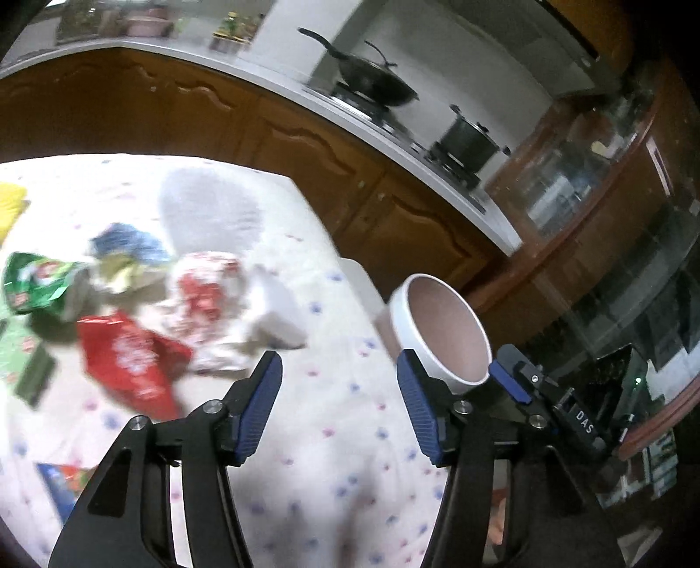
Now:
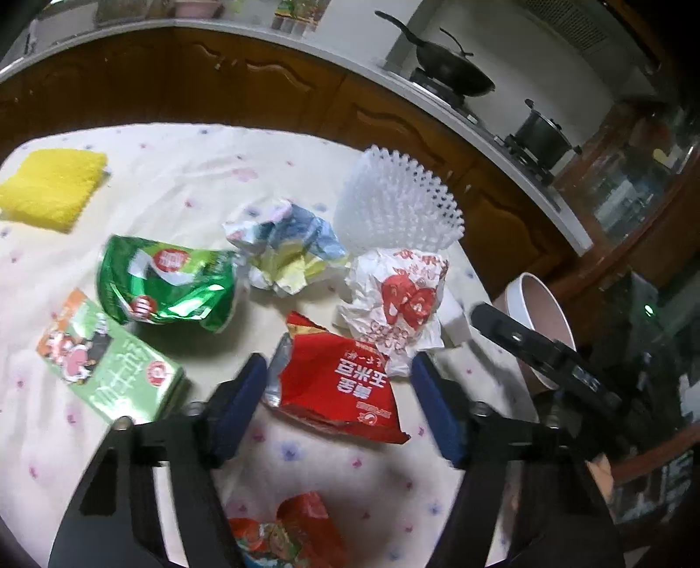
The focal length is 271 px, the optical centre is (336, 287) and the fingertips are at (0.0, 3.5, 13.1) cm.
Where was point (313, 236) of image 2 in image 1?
[134, 246]
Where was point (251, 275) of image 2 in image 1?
[93, 279]
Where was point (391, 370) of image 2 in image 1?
[196, 362]
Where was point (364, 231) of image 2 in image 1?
[183, 239]
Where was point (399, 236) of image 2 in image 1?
[206, 241]
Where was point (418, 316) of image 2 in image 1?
[205, 310]
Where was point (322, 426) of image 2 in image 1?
[126, 397]
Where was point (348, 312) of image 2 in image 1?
[159, 309]
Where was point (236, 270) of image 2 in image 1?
[74, 275]
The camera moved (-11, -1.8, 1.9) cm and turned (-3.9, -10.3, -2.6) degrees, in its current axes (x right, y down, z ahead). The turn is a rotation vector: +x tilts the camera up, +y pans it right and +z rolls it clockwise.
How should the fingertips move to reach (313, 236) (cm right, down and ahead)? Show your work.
Same point in image 1: (134, 246)
Lens distortion: too large to triangulate
Estimated depth ≈ 17.4 cm
Right of the camera = (x - centre x) * depth / focal length = (313 - 336) * 17.4 / 271 = -1.5 cm
Down from the camera = (y - centre y) * depth / focal length = (236 - 287) * 17.4 / 271 = -3.3 cm
From the fingertips = (right, down, depth) - fingertips = (-1.5, -3.3, 17.4) - (0.0, 3.5, 13.1) = (-1.5, -6.8, 4.3) cm
Between the fingers? no
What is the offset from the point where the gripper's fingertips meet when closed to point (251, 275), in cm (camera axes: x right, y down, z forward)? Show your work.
Same point in image 1: (93, 279)
Lens distortion: too large to triangulate
Estimated depth ≈ 16.7 cm
Right of the camera ≈ -5.5 cm
Down from the camera ≈ -0.8 cm
From the fingertips = (right, down, depth) - fingertips = (-5.5, -0.8, 16.7) - (0.0, 3.5, 13.1) = (-5.5, -4.3, 3.6) cm
Between the fingers? no
